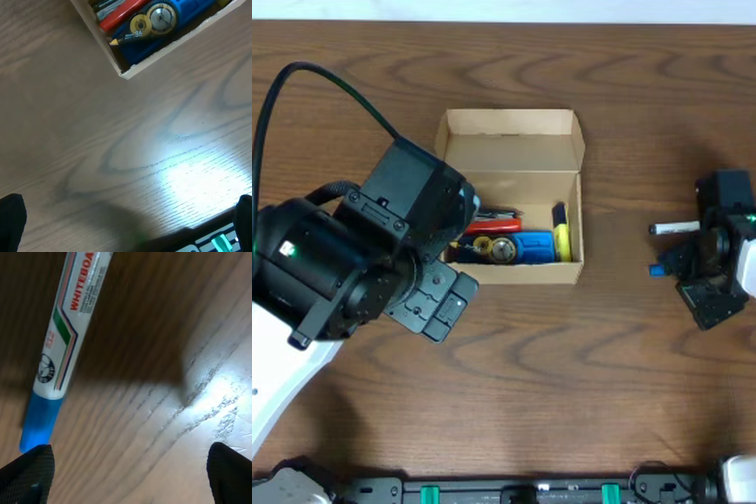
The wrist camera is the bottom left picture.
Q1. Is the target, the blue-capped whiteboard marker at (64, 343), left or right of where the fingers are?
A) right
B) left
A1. B

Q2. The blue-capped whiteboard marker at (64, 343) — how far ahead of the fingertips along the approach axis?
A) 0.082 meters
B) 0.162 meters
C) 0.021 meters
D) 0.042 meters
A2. C

